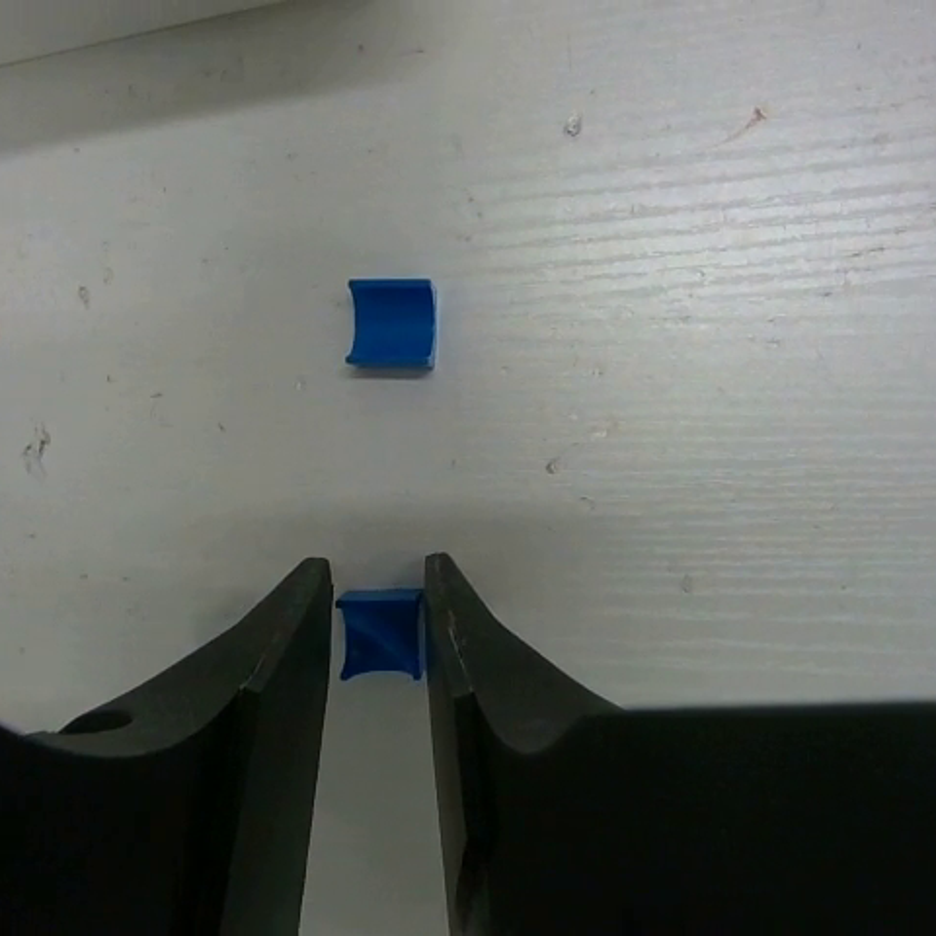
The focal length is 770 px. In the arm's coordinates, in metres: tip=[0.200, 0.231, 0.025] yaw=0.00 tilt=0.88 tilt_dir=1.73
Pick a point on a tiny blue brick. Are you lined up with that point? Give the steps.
Tiny blue brick: at (381, 619)
Where the gripper would land, going straight down: (383, 569)
Gap right in the picture ≈ 0.000 m
Gap up in the picture ≈ -0.009 m
Picture right, in the arm's axes = (cos(yaw), sin(yaw)) = (cos(0.00), sin(0.00)) = (1.000, 0.000)
Picture up, in the arm's axes = (-sin(yaw), cos(yaw)) = (0.000, 1.000)
Move = gap right · picture right + gap up · picture up = 0.000 · (1.000, 0.000) + (-0.009) · (0.000, 1.000) = (0.000, -0.009) m
New position = tip + move = (0.200, 0.231) + (0.000, -0.009) = (0.200, 0.222) m
Length of the move = √(0.000² + (-0.009)²) = 0.009 m
Lined up (within 0.02 m)? 0.009 < 0.02, so yes
